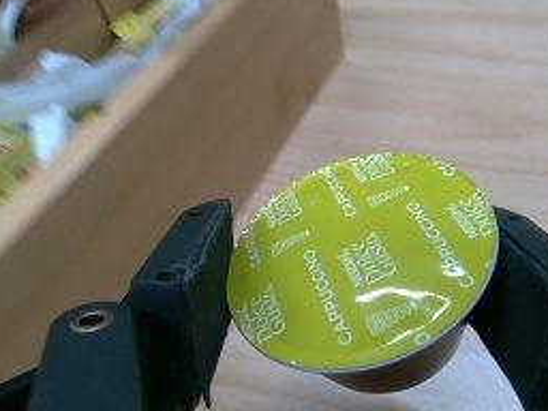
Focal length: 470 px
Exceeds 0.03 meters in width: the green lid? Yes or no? yes
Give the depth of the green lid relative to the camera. ~0.077 meters
